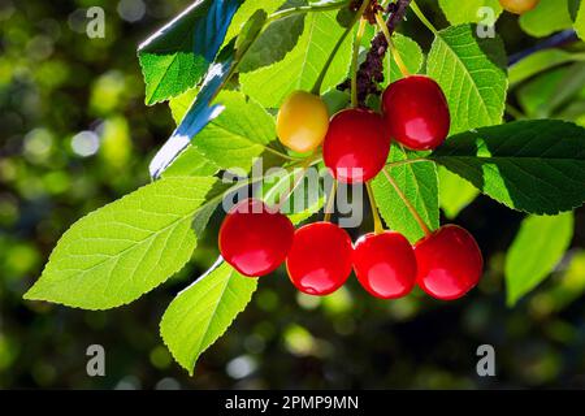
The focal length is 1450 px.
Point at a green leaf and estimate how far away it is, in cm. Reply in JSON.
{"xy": [126, 245], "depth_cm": 41.6}
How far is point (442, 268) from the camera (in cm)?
41.4
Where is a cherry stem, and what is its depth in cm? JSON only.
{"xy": [355, 61], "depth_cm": 40.4}
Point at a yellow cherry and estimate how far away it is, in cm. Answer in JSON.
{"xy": [302, 122], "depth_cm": 39.1}
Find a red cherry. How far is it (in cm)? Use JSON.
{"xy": [255, 238], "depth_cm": 39.5}
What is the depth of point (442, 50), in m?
0.457
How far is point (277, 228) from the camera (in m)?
0.402
